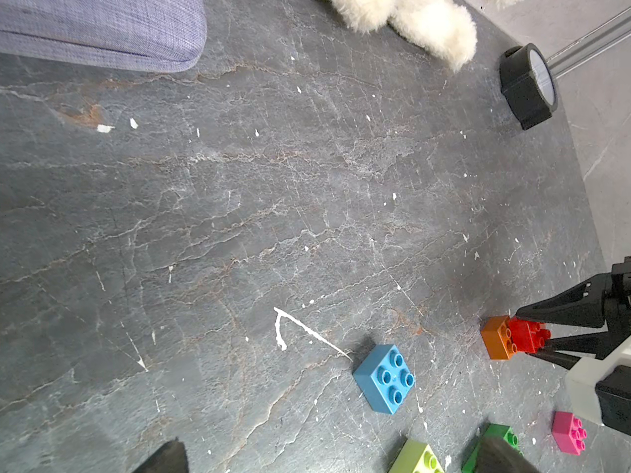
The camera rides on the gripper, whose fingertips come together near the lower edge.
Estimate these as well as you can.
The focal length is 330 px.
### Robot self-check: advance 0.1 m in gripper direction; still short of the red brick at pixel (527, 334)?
yes

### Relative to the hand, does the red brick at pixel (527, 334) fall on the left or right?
right

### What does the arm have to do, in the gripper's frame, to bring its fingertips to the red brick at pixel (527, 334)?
0.191 m to the right, 0.110 m down, 0.203 m forward

